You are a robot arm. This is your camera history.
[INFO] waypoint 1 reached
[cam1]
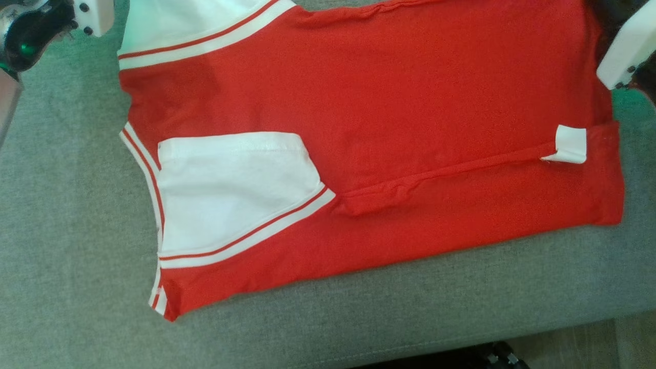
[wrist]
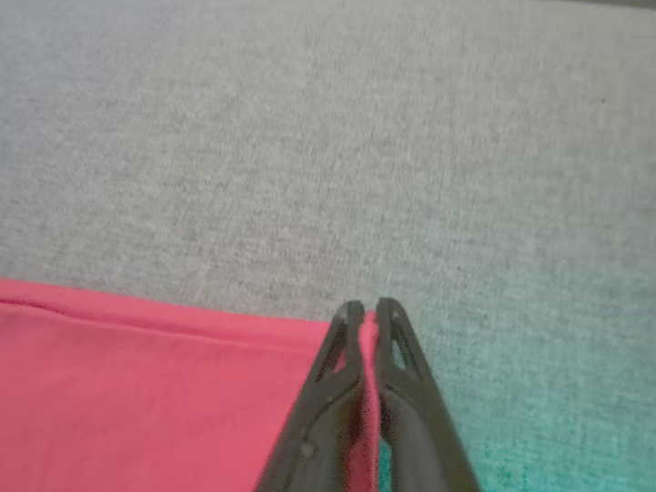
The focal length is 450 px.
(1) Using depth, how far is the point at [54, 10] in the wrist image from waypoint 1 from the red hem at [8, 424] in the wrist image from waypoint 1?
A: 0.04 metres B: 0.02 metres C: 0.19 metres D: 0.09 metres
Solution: C: 0.19 metres
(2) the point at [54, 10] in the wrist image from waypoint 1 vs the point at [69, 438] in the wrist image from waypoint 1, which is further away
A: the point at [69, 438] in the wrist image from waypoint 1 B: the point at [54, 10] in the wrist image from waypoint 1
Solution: B: the point at [54, 10] in the wrist image from waypoint 1
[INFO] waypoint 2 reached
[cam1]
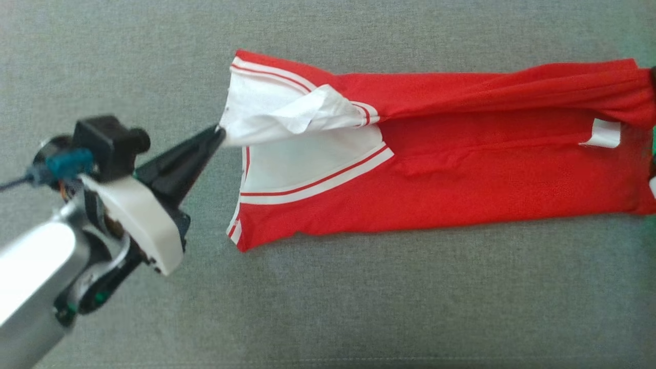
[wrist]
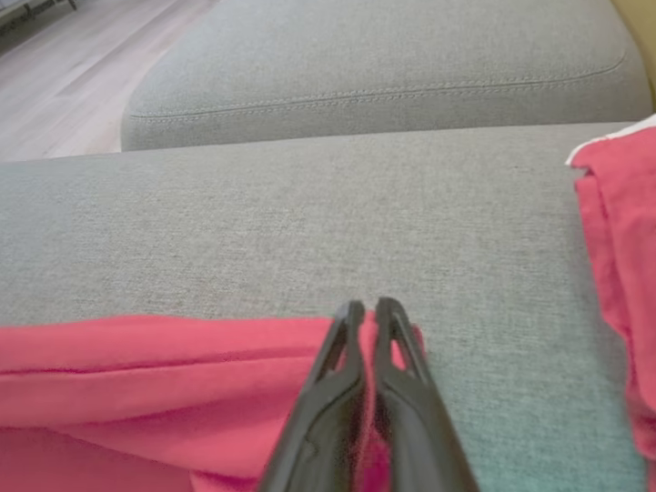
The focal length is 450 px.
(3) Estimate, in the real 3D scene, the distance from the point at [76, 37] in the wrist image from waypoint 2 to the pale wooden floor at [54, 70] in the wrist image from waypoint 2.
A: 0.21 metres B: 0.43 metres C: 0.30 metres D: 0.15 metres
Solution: B: 0.43 metres
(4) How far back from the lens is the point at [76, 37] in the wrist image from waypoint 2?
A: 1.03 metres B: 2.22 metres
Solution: B: 2.22 metres
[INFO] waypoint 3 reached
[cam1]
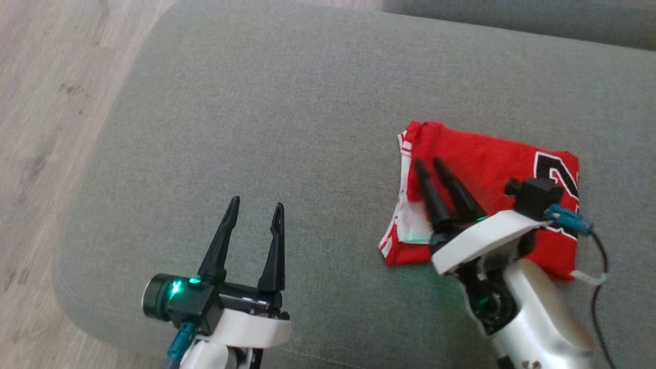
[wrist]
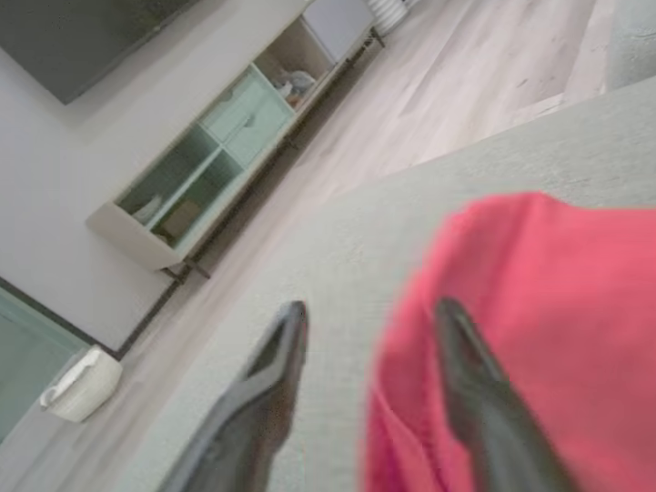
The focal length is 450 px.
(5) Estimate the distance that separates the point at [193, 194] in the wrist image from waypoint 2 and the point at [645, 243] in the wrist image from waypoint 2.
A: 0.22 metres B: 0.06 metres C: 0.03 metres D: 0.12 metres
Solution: A: 0.22 metres
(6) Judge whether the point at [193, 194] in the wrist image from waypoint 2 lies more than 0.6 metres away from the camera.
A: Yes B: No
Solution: B: No
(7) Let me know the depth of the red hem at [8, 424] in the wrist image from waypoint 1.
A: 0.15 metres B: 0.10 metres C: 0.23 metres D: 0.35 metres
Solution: B: 0.10 metres
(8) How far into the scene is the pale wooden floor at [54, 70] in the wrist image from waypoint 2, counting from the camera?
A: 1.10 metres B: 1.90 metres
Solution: B: 1.90 metres
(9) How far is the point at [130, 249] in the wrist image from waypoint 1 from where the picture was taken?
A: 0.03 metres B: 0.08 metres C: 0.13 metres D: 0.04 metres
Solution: C: 0.13 metres
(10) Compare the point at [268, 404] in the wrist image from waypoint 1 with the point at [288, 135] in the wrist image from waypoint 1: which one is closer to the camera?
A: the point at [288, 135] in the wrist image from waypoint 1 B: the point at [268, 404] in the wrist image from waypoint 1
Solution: B: the point at [268, 404] in the wrist image from waypoint 1
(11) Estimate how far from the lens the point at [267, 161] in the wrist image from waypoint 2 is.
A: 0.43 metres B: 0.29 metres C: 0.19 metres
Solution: B: 0.29 metres
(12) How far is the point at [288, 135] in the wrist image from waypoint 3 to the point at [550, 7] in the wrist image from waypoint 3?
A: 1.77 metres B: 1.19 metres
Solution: A: 1.77 metres
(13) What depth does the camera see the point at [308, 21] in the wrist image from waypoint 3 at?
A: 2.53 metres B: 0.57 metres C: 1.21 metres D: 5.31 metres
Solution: A: 2.53 metres
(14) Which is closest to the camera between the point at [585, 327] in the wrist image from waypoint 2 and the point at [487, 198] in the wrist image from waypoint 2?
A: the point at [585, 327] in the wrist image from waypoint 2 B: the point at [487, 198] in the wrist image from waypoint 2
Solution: A: the point at [585, 327] in the wrist image from waypoint 2
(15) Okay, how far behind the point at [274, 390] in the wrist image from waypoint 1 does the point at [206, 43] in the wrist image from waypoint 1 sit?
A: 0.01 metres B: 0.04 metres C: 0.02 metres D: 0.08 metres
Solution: D: 0.08 metres
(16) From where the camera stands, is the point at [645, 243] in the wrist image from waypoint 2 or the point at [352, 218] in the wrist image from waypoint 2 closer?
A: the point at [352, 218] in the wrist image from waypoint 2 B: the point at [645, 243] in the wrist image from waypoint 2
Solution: B: the point at [645, 243] in the wrist image from waypoint 2
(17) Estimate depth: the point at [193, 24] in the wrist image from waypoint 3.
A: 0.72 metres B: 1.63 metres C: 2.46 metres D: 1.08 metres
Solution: C: 2.46 metres
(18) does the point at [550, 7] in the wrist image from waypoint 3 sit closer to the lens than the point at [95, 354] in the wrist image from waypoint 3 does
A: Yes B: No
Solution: A: Yes
